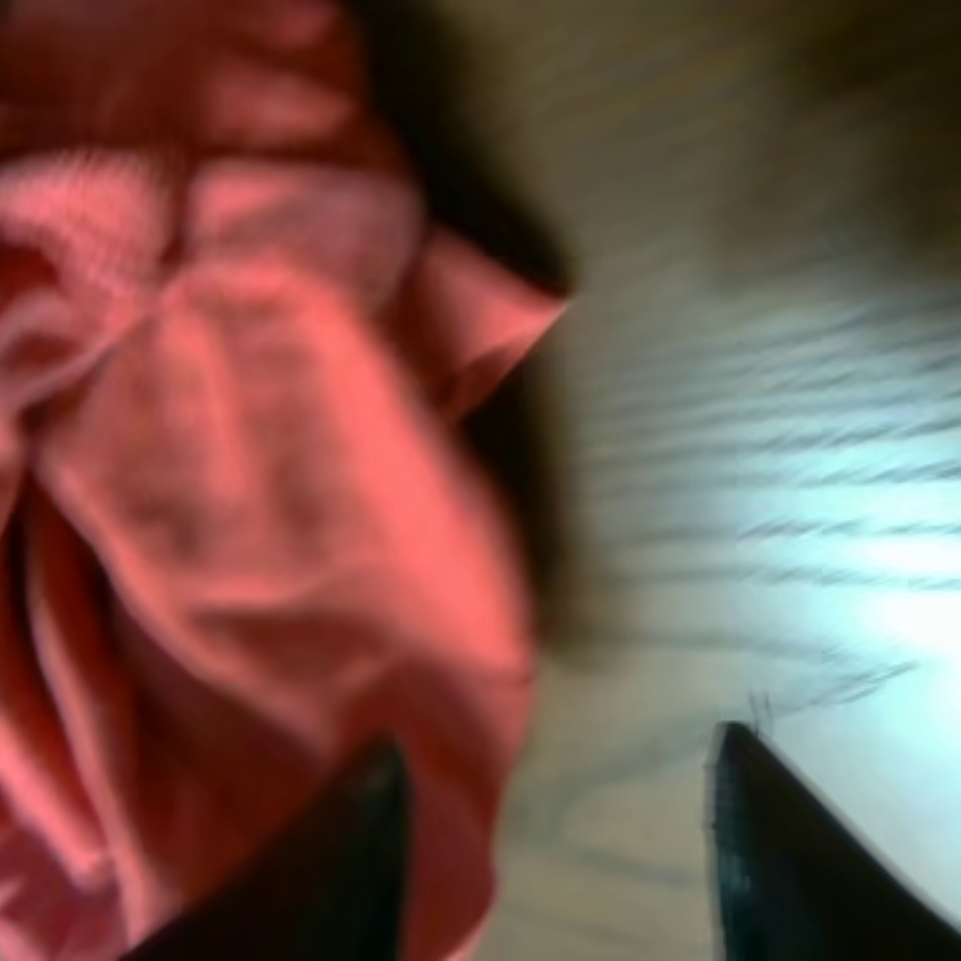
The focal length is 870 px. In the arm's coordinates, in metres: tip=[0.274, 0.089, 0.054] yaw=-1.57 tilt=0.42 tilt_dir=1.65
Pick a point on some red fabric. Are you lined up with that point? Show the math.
Red fabric: at (113, 332)
Going straight down, the gripper lands at: (723, 514)
Error right in the picture: about -0.090 m
Error up in the picture: about 0.033 m
Picture right, in the arm's axes = (cos(yaw), sin(yaw)) = (cos(-1.57), sin(-1.57)) = (0.001, -1.000)
Picture up, in the arm's axes = (-sin(yaw), cos(yaw)) = (1.000, 0.001)
Move = error right * picture right + error up * picture up = -0.090 * (0.001, -1.000) + 0.033 * (1.000, 0.001) = (0.033, 0.090) m
Target = tip + move = (0.274, 0.089) + (0.033, 0.090) = (0.307, 0.179) m
Length of the move = sqrt(0.033^2 + 0.090^2) = 0.096 m
Lined up (within 0.02 m)? 0.096 >= 0.02, so no
